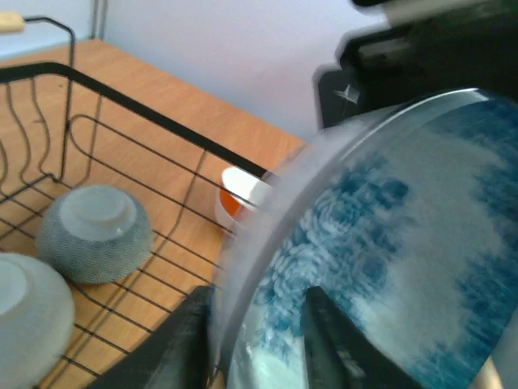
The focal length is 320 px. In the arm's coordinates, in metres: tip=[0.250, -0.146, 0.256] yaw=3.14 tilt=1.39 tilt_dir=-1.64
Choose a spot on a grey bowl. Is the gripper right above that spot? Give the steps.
Grey bowl: pixel (95, 232)
Where the gripper would land: below the image
Offset right in the image ≈ -0.101 m
Offset up in the image ≈ 0.163 m
Image right, in the arm's axes = (cos(yaw), sin(yaw)) = (cos(3.14), sin(3.14)) = (-1.000, 0.002)
Image up, in the arm's axes = (-sin(yaw), cos(yaw)) = (-0.002, -1.000)
Move = offset right * image right + offset up * image up = -0.101 * (-1.000, 0.002) + 0.163 * (-0.002, -1.000) = (0.101, -0.163) m
Target = tip + move = (0.250, -0.146) + (0.101, -0.163) = (0.351, -0.309) m
Distance to move = sqrt(0.101^2 + (-0.163)^2) = 0.192 m
Lined up (within 0.02 m)? 0.192 >= 0.02, so no
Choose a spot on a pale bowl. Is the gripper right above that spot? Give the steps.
Pale bowl: pixel (28, 311)
Where the gripper would land: below the image
Offset right in the image ≈ -0.112 m
Offset up in the image ≈ 0.073 m
Image right, in the arm's axes = (cos(yaw), sin(yaw)) = (cos(3.14), sin(3.14)) = (-1.000, 0.002)
Image up, in the arm's axes = (-sin(yaw), cos(yaw)) = (-0.002, -1.000)
Move = offset right * image right + offset up * image up = -0.112 * (-1.000, 0.002) + 0.073 * (-0.002, -1.000) = (0.112, -0.073) m
Target = tip + move = (0.250, -0.146) + (0.112, -0.073) = (0.362, -0.219) m
Distance to move = sqrt(0.112^2 + (-0.073)^2) = 0.134 m
Lined up (within 0.02 m)? 0.134 >= 0.02, so no
